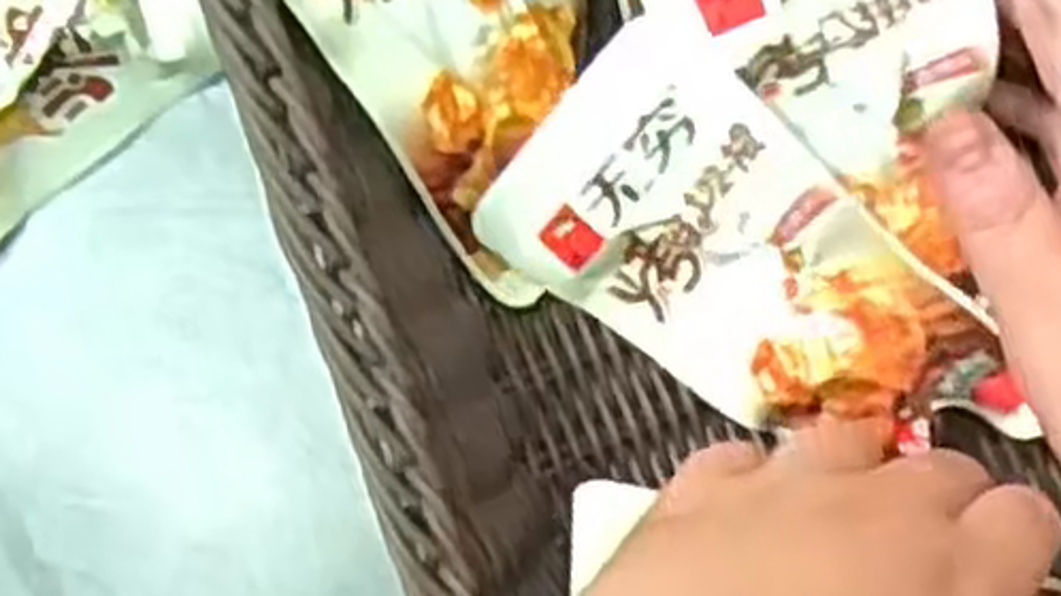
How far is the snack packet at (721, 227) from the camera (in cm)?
39.4
